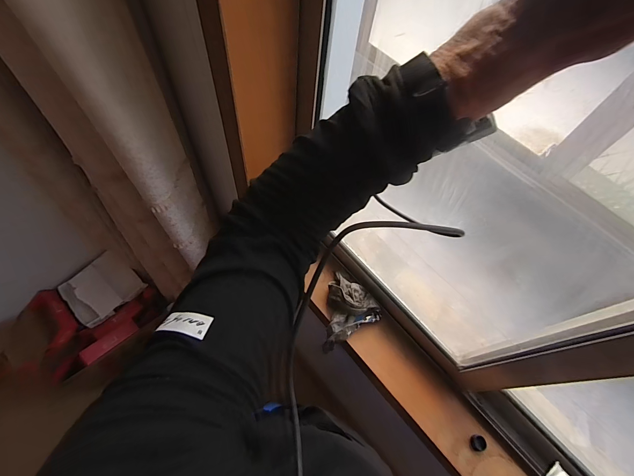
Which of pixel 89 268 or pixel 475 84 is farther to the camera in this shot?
pixel 89 268

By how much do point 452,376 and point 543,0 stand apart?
2.120 feet

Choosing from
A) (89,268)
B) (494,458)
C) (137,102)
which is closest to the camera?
(137,102)

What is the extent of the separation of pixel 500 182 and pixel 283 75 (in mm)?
1686

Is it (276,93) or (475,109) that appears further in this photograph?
(276,93)

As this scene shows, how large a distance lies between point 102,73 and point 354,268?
56.4 centimetres

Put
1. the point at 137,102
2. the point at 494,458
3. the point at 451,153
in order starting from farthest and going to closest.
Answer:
the point at 451,153 → the point at 494,458 → the point at 137,102

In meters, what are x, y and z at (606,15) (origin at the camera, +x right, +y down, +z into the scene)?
(0.154, -0.118, 0.163)

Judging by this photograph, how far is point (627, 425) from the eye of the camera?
1.349m

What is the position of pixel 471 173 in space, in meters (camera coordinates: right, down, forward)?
(0.915, -0.380, 1.817)

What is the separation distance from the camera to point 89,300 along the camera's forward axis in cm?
105.3

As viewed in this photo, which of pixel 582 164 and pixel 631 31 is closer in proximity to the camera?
pixel 631 31

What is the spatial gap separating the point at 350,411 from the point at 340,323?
75.8 centimetres

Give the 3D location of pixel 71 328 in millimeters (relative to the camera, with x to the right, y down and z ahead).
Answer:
(-859, 317, 1078)

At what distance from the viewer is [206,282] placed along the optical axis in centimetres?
22.0

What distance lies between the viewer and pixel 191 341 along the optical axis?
0.189 m

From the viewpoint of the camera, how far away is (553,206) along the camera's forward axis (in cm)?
158.0

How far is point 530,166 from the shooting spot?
1.601 m

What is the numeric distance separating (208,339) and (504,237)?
2117mm

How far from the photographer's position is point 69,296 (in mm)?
1022

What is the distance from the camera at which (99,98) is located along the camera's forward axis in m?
0.425

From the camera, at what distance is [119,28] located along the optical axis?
0.442 metres

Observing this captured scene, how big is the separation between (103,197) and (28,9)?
1.857 feet
